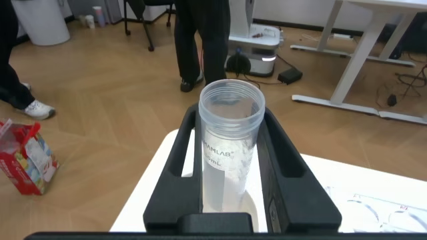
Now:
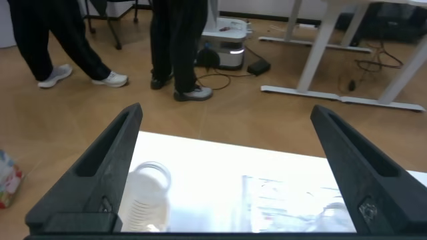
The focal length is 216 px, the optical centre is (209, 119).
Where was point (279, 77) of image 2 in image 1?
[312, 87]
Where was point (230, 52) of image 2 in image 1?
[262, 59]
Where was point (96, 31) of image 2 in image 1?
[131, 33]
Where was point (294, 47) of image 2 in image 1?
[328, 57]
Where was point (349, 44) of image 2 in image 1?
[389, 56]
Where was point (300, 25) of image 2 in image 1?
[334, 35]
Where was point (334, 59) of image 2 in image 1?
[371, 71]
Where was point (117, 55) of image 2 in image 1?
[150, 56]
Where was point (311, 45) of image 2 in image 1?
[347, 56]
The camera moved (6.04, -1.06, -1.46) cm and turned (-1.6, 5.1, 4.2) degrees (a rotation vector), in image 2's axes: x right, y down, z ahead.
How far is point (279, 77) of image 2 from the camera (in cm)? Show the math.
Same point in image 1: (312, 87)
Lens distortion: small
With the camera's turn undone = (312, 87) rotated by (1.6, -5.1, -4.2) degrees = (287, 76)
Disparity in x = 287 - 279 = 8 px, too small to triangulate
Estimated depth ~ 181.6 cm
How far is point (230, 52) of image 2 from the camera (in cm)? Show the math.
Same point in image 1: (262, 59)
Lens distortion: small
With the camera's turn undone = (262, 59) rotated by (1.6, -5.1, -4.2) degrees = (238, 51)
Disparity in x = 238 - 230 = 8 px, too small to triangulate
Estimated depth ~ 175.1 cm
